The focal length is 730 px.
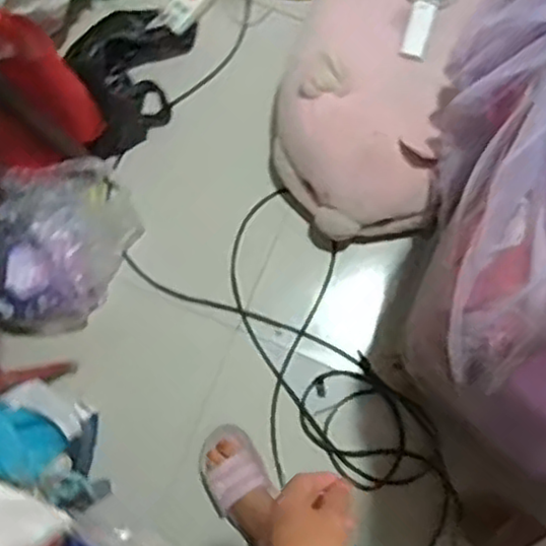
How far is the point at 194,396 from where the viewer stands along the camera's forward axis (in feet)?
4.293

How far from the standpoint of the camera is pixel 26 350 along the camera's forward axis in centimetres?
122.9

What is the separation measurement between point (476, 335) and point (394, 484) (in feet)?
1.711

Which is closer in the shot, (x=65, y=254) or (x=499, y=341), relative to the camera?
(x=499, y=341)

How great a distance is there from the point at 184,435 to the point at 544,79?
83.0cm

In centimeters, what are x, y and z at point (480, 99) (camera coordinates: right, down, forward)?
(29.2, -24.3, 101.6)

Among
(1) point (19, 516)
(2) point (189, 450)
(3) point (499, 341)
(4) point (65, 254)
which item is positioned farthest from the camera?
(2) point (189, 450)

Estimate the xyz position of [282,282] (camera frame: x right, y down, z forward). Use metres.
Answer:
(0.017, 0.017, 1.270)

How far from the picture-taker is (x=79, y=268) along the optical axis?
1.164 meters

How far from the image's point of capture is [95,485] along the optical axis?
1168mm

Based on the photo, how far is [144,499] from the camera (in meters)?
1.200

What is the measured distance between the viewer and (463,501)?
119.3cm

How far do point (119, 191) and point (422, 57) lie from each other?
0.569 m

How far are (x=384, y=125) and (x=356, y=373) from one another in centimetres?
41.8

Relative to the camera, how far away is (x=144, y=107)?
1.324 m

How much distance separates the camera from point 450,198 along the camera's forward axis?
43.12 inches

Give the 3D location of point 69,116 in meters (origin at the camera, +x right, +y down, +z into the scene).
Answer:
(-0.337, -0.259, 1.214)

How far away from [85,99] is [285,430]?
2.131 feet

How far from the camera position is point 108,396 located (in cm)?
125.5

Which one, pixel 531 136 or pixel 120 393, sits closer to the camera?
pixel 531 136

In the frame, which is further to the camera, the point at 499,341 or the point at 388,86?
the point at 388,86

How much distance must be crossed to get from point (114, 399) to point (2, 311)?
239 mm

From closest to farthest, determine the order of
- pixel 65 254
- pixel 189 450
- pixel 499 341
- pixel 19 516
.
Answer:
pixel 19 516
pixel 499 341
pixel 65 254
pixel 189 450
